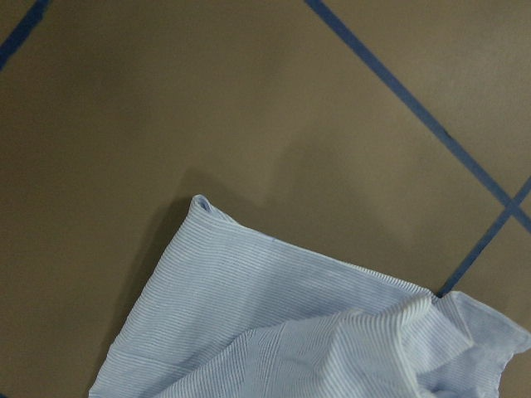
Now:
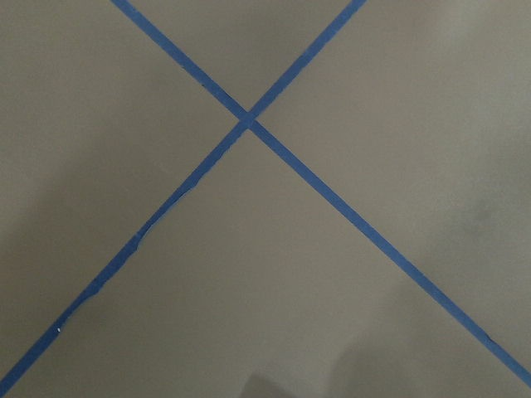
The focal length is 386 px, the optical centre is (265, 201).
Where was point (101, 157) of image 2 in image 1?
out of view
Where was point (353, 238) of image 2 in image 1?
[299, 17]
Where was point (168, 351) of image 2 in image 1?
[91, 143]
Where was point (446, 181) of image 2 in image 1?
out of view
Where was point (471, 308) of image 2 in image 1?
[430, 102]
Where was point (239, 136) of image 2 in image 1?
out of view
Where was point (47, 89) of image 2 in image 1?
out of view
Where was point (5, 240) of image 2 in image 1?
out of view
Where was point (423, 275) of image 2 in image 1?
[378, 63]
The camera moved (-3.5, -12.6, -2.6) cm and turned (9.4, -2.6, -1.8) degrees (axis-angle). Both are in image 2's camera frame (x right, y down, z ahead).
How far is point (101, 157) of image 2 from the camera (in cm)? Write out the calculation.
In image 1: out of view, so can't triangulate
Estimated depth ≈ 32.3 cm
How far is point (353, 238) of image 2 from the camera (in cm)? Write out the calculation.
In image 1: (299, 17)
Lens distortion: small
With the camera's turn undone = (299, 17) rotated by (-9.4, 2.6, 1.8) degrees = (319, 90)
Shift in y = 90 - 238 = -148 px
Pixels from centre = 90 - 201 = -111 px
Depth = (focal length * move down - pixels from centre * move ahead) / shift = (386 * (-12.6) - (-111) * (-2.6)) / (-148) = (-4863.6 - 288.6) / (-148) = -5152.2 / (-148) = 34.8 cm
